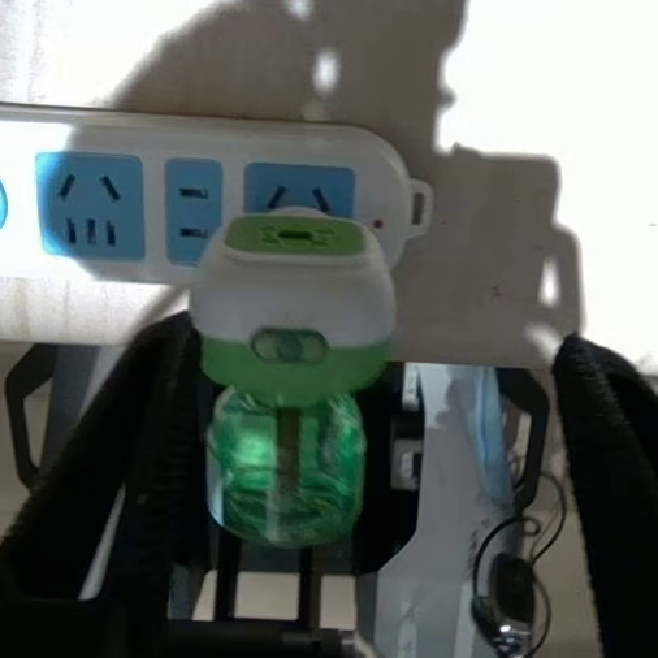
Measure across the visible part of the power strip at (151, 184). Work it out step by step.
Physical size ≈ 5.9 cm
Edge pixels: (146, 281), (156, 116)
Size in the image = √((156 - 146)² + (281 - 116)²) = 165 px
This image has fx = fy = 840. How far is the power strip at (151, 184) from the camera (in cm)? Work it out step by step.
Depth = focal length · physical size / size in the image = 840 · 5.9 / 165 = 30.0 cm
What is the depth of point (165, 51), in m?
0.299
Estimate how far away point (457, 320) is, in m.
0.345
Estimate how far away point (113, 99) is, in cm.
30.8
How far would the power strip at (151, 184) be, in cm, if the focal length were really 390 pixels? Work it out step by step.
Depth = focal length · physical size / size in the image = 390 · 5.9 / 165 = 13.9 cm
